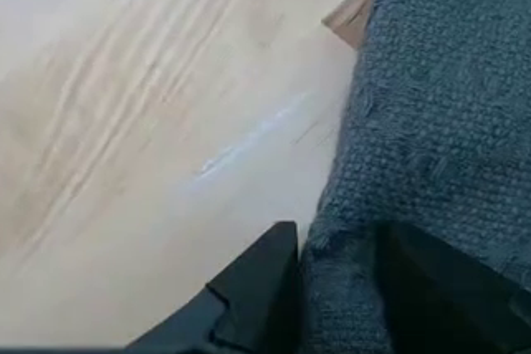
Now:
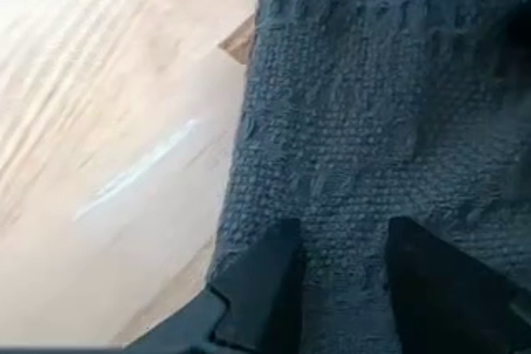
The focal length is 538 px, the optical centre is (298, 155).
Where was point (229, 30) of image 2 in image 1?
[333, 6]
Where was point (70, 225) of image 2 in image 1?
[176, 198]
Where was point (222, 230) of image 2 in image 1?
[332, 207]
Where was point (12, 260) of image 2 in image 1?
[121, 229]
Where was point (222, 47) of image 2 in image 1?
[326, 23]
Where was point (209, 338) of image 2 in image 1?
on the gripper
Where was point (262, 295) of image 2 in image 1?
on the gripper
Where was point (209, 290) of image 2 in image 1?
on the gripper
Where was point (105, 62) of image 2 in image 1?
[207, 34]
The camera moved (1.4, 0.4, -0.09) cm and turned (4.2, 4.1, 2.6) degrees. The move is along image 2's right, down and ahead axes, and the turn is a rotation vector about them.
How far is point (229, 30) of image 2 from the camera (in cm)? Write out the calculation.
Match in image 1: (333, 6)
Lens distortion: small
With the camera's turn undone = (333, 6) rotated by (-4.2, -4.1, -2.6) degrees = (288, 47)
Disparity in x = 288 - 229 = 59 px
Pixels from centre = 288 - 298 = -10 px
Depth = (focal length * move right - pixels from centre * move ahead) / disparity = (538 * 1.4 - (-10) * (-0.09)) / 59 = (753.2 - 0.9) / 59 = 752.3 / 59 = 12.8 cm
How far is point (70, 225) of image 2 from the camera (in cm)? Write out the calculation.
Match in image 1: (176, 198)
Lens distortion: small
With the camera's turn undone = (176, 198) rotated by (-4.2, -4.1, -2.6) degrees = (137, 246)
Disparity in x = 137 - 70 = 67 px
Pixels from centre = 137 - 298 = -161 px
Depth = (focal length * move right - pixels from centre * move ahead) / disparity = (538 * 1.4 - (-161) * (-0.09)) / 67 = (753.2 - 14.49) / 67 = 738.71 / 67 = 11.0 cm
